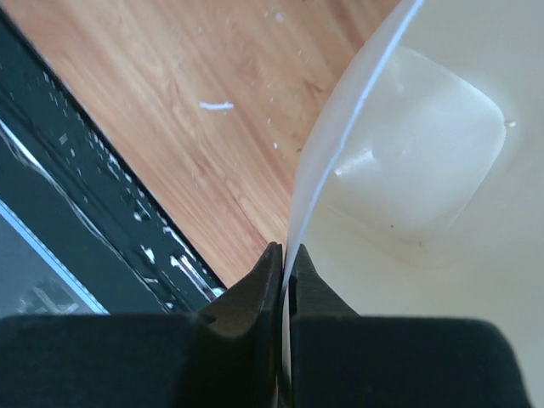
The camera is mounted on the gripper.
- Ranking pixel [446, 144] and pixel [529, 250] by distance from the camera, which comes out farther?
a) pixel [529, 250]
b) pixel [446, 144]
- b
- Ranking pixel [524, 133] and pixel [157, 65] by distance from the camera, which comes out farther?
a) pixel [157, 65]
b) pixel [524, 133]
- a
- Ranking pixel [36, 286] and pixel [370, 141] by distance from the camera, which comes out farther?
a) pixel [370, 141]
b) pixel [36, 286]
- b
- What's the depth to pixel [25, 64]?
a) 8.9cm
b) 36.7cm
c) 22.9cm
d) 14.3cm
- b
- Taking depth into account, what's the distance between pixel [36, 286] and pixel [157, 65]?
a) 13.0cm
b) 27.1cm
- b
